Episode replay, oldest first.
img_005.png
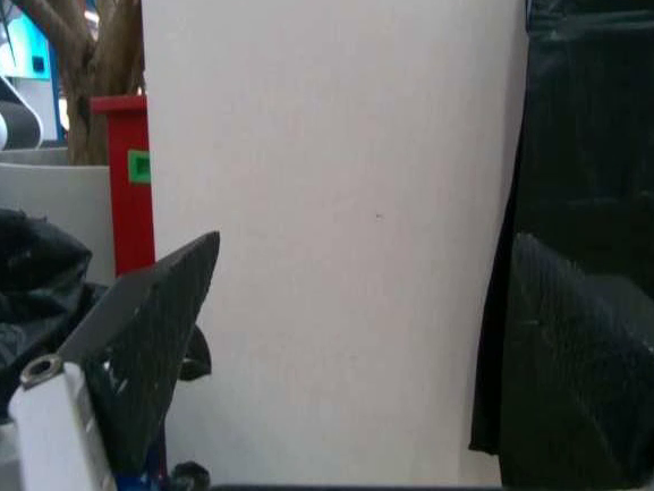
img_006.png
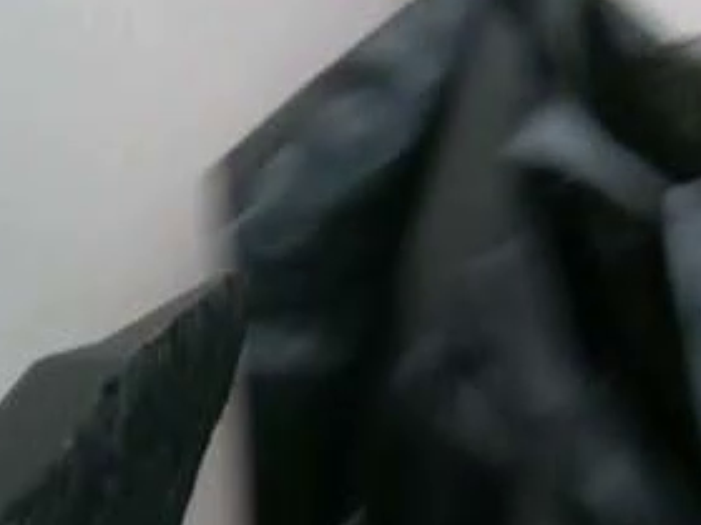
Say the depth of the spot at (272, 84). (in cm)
Approx. 36.3 cm
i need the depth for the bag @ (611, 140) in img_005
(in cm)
Approx. 31.8 cm
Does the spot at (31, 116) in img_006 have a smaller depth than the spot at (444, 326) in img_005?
Yes
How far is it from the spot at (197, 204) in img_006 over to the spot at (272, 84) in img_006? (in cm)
Approx. 5.1 cm
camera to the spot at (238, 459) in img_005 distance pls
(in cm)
Approx. 50.0 cm
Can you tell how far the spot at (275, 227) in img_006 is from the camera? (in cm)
Approx. 30.6 cm
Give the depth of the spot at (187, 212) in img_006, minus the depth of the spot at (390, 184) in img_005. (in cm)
-5.6 cm
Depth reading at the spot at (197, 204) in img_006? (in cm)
Approx. 35.0 cm
